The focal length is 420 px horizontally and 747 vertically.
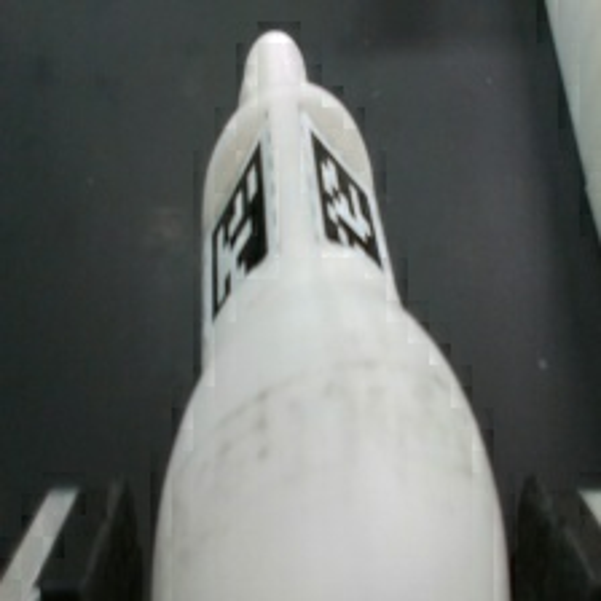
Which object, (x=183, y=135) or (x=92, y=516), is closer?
(x=92, y=516)

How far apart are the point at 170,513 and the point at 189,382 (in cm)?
6.2

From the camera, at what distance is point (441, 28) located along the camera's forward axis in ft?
0.541

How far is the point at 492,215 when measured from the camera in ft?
0.449

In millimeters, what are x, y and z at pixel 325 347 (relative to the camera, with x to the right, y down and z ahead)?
(3, 4, 62)

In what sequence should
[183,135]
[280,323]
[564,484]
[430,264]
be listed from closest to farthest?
[280,323]
[564,484]
[430,264]
[183,135]

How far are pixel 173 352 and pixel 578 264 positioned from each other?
0.405 ft

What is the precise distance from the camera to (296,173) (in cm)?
7.7

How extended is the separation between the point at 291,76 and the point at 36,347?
0.091 meters

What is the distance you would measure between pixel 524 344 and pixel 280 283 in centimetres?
8.4

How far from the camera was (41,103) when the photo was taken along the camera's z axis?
162mm

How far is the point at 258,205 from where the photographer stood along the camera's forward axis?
77mm

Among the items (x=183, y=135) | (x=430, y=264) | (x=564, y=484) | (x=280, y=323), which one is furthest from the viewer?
(x=183, y=135)

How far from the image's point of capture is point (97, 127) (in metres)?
0.157

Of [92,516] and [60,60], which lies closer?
[92,516]

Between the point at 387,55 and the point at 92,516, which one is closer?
the point at 92,516

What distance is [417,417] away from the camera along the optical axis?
5.8cm

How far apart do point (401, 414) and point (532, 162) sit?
0.111 metres

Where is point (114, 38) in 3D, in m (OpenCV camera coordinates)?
(-0.077, -0.059, 0.172)

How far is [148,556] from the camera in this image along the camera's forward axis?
10.8 centimetres

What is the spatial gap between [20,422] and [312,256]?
0.334 ft

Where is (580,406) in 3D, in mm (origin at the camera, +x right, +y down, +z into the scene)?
(75, 17, 116)

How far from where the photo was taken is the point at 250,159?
0.273 ft
